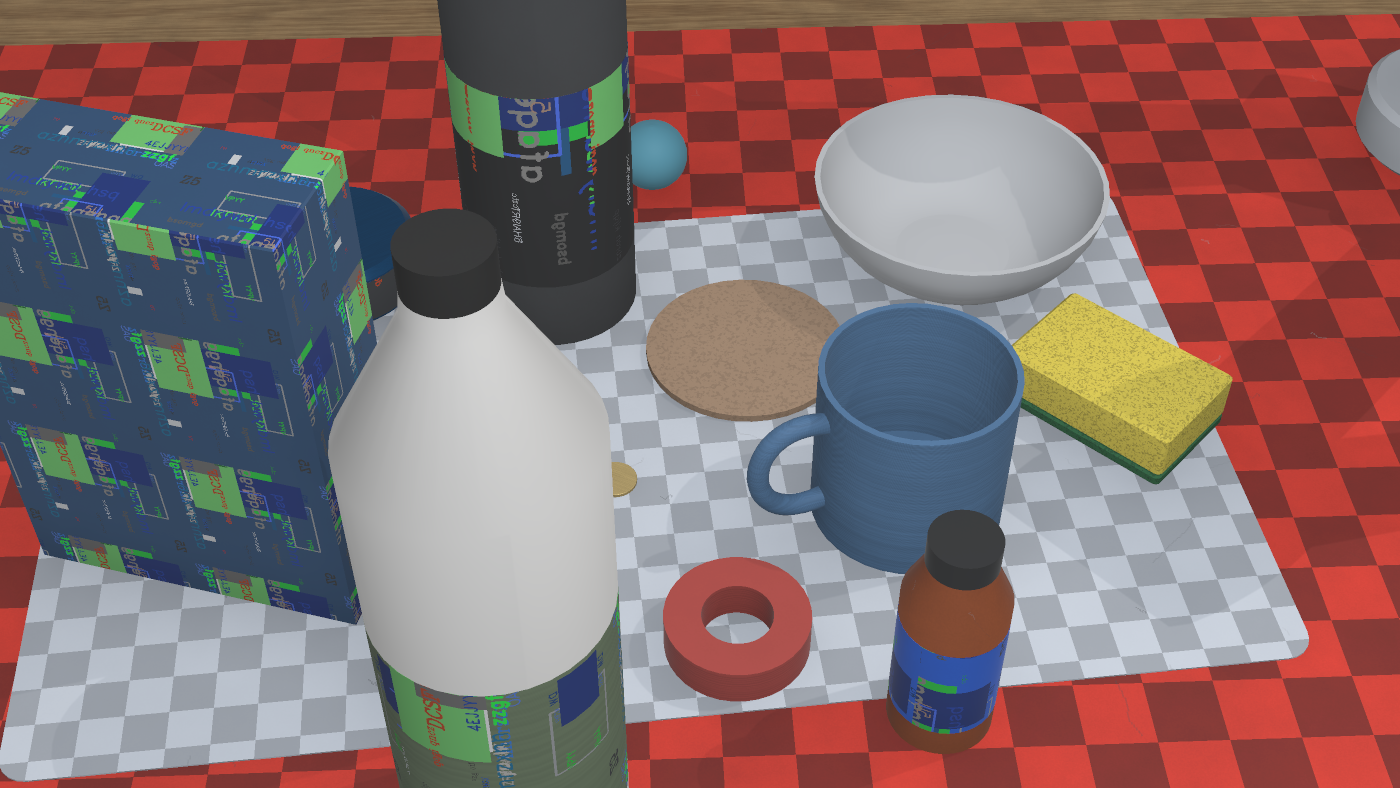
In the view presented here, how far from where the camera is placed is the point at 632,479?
0.852 m

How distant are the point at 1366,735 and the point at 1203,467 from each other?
0.523ft

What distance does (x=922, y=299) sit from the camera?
36.44 inches

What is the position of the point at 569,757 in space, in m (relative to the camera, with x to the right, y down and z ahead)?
(-0.046, 0.127, 0.617)

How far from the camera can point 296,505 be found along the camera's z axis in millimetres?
741

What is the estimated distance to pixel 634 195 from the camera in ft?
3.324

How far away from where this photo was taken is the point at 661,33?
113.2cm

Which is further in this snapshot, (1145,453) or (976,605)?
(1145,453)

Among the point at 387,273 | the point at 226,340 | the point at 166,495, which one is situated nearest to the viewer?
the point at 226,340

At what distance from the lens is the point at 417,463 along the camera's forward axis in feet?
1.696

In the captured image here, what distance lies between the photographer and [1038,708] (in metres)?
0.760

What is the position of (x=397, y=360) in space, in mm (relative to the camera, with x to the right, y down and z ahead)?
(-88, -10, 513)

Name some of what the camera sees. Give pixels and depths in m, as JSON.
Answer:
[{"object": "ball", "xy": [656, 154], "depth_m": 0.988}]

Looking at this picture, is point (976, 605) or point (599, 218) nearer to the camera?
point (976, 605)

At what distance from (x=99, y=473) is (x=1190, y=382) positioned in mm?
508

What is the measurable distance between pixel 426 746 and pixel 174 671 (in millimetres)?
215

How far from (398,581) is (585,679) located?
8.5cm

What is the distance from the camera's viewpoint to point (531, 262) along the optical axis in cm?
88.3
